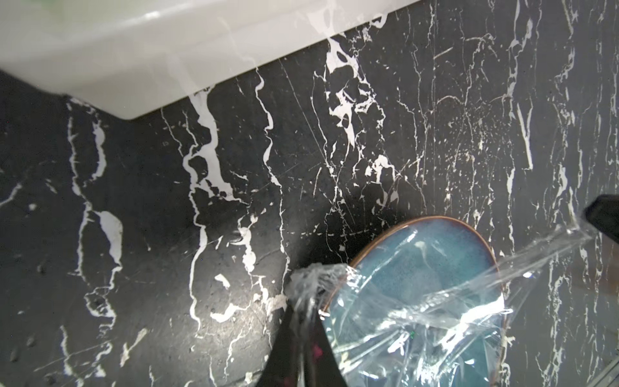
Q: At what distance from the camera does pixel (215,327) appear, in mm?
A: 137mm.
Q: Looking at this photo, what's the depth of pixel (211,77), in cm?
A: 12.1cm.
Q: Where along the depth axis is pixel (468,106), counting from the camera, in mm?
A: 211mm.
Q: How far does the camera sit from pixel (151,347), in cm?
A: 12.4cm.
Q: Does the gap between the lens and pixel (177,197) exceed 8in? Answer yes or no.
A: No.
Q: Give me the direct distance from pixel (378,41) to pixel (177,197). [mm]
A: 177mm.
